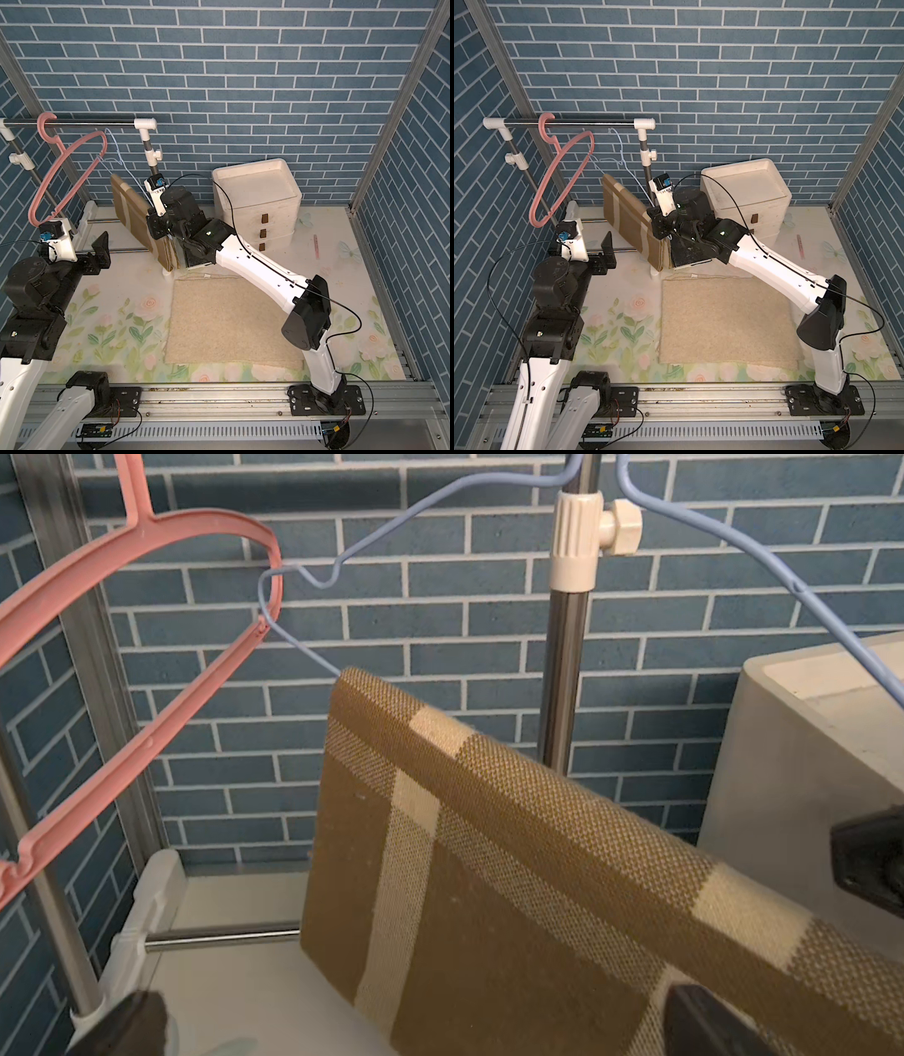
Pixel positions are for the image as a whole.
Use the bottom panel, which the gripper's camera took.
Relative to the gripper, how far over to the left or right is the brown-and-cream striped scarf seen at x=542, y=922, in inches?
Right by 2.1 inches
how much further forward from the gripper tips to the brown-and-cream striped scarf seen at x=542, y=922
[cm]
Approximately 10.2 centimeters
